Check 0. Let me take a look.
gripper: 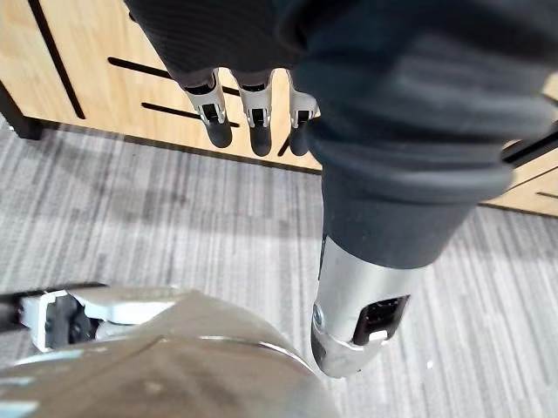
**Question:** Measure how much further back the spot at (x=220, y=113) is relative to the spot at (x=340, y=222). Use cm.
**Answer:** approx. 7.7 cm

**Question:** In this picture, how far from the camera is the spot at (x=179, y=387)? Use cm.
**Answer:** approx. 9.1 cm

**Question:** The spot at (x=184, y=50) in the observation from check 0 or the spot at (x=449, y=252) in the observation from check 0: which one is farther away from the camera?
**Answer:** the spot at (x=449, y=252) in the observation from check 0

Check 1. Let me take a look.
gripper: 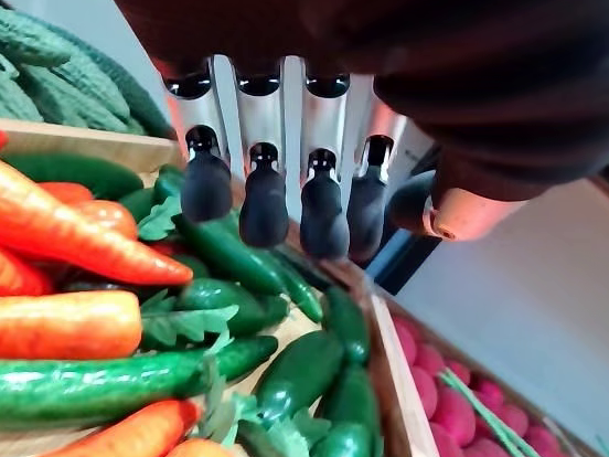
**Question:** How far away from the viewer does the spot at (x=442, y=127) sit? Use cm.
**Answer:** approx. 6.8 cm

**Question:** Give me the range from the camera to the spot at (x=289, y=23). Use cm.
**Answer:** approx. 6.9 cm

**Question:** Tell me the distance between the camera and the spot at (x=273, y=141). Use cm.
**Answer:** approx. 13.0 cm

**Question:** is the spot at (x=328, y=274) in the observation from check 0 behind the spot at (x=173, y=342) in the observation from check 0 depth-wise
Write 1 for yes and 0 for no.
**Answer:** 0

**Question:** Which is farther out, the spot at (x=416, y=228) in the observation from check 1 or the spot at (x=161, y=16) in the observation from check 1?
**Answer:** the spot at (x=416, y=228) in the observation from check 1

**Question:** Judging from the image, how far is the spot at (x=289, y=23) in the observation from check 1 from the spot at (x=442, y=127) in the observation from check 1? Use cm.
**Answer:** approx. 3.7 cm

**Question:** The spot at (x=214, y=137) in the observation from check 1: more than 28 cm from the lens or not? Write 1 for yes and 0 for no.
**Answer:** 0

